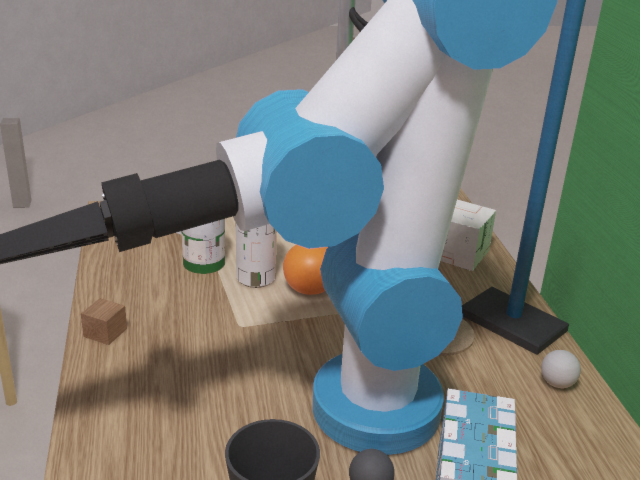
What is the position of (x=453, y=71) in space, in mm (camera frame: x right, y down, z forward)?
(108, -136, 649)

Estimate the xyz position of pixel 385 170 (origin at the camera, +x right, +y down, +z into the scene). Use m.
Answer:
(0.057, -0.061, 0.708)

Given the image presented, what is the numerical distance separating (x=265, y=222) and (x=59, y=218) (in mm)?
168

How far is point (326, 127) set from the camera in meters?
0.660

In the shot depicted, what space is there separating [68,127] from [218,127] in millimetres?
683

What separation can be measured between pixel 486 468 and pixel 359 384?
16.4 centimetres

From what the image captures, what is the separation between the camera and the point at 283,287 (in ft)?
3.503

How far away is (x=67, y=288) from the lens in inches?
100.03

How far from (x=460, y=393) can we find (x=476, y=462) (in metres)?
0.091

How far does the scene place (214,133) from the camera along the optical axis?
12.192 ft

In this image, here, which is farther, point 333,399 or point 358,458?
point 333,399

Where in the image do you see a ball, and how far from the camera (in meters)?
(561,368), 0.888 meters

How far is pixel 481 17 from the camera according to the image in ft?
2.013

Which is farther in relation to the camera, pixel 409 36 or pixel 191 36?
pixel 191 36

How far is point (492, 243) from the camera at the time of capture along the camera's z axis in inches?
47.24

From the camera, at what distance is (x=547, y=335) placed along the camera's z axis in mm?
974

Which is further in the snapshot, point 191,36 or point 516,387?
point 191,36

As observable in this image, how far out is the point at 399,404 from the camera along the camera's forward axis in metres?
0.813
